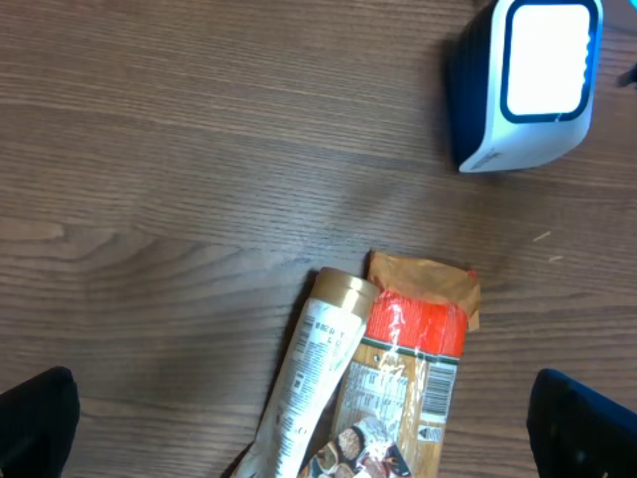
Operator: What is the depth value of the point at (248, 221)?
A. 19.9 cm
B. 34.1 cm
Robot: B. 34.1 cm
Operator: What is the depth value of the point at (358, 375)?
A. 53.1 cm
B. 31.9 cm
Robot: B. 31.9 cm
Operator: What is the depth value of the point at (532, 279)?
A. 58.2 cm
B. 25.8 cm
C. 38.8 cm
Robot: C. 38.8 cm
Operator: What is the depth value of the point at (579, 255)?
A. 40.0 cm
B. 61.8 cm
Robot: A. 40.0 cm
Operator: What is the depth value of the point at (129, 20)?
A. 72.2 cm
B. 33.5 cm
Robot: B. 33.5 cm
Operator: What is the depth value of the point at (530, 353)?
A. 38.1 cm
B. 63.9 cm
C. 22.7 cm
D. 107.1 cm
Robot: A. 38.1 cm
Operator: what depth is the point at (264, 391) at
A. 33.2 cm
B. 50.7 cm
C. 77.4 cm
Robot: A. 33.2 cm
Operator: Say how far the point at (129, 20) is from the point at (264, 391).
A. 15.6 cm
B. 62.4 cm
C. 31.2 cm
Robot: C. 31.2 cm
